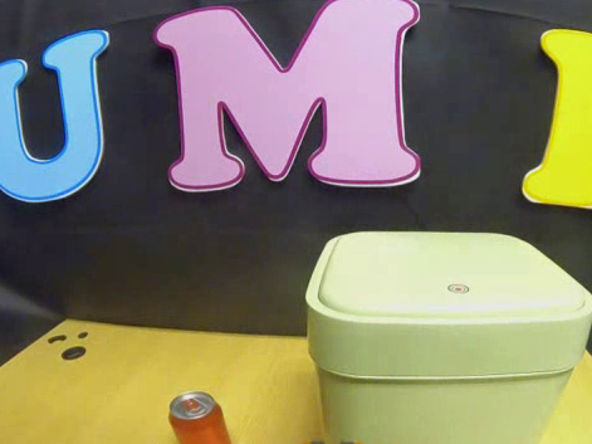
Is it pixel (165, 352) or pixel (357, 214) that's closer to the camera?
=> pixel (357, 214)
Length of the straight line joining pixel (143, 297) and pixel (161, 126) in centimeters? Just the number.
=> 36.7
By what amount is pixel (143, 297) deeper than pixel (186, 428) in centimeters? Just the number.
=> 36.2
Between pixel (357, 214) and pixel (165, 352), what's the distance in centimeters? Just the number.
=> 44.6
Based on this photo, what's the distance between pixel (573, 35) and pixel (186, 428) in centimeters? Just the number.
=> 71.4
